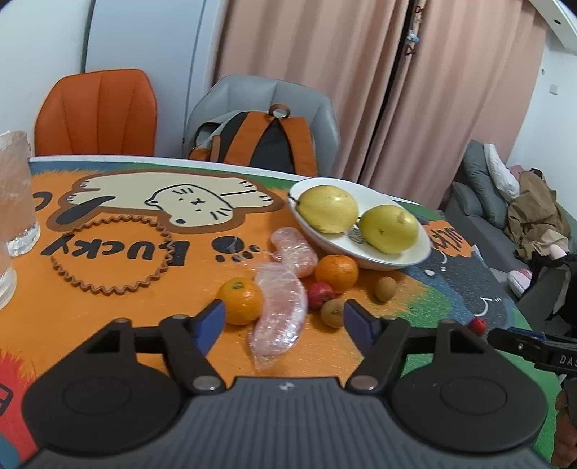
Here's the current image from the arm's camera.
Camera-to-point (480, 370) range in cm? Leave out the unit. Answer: 5.4
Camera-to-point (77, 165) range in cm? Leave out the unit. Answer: 37.4
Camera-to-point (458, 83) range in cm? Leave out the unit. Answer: 130.2
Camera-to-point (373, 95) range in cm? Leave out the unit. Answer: 134.8
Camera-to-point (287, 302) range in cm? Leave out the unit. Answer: 22.2
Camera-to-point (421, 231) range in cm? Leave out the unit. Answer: 35.7
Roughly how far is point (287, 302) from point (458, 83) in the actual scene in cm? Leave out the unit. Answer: 194.0
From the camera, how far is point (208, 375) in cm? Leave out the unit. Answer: 6.2
